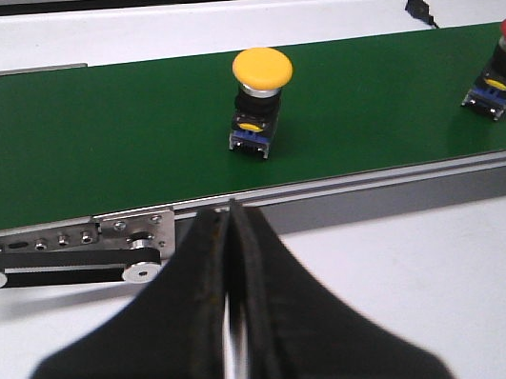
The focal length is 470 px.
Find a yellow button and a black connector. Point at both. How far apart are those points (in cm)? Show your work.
Yellow button: pixel (264, 69), depth ≈ 28.6 cm
Black connector: pixel (416, 7), depth ≈ 57.8 cm
Gap in the image plane ≈ 24.0 cm
Depth gap = 57.8 - 28.6 = 29.2 cm
Straight-line distance = √(gap in the image plane² + depth gap²) = √(24.0² + 29.2²) = 37.8 cm
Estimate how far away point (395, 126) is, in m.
0.37
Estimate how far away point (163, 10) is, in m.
0.57
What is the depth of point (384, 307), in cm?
34.4
